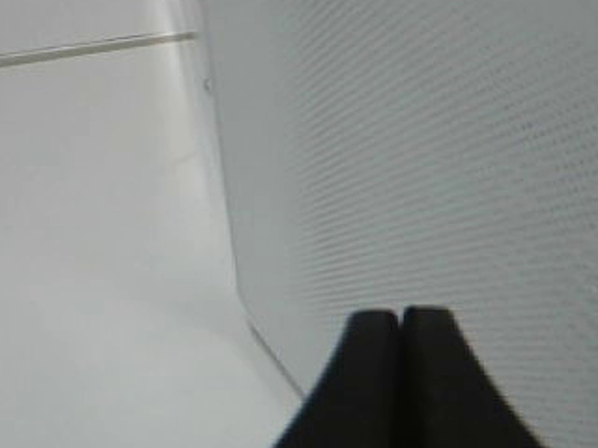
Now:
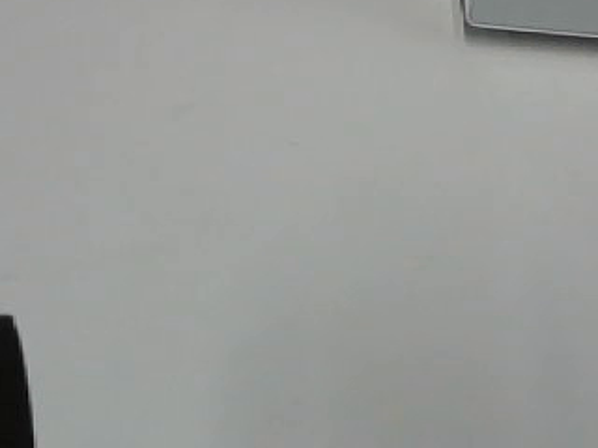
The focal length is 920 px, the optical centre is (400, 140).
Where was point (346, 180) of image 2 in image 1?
out of view
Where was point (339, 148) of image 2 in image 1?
out of view
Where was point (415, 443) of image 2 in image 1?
out of view
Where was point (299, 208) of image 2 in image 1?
out of view
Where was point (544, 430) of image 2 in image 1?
out of view
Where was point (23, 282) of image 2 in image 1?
out of view
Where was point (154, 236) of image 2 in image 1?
out of view
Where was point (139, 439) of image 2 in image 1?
out of view
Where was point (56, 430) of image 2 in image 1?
out of view
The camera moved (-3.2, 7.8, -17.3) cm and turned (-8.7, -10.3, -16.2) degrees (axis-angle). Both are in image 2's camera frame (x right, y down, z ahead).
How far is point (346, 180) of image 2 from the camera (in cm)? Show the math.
Same point in image 1: out of view, so can't triangulate
Estimated depth ~ 44.5 cm
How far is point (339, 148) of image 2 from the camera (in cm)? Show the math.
Same point in image 1: out of view, so can't triangulate
Estimated depth ~ 45.8 cm
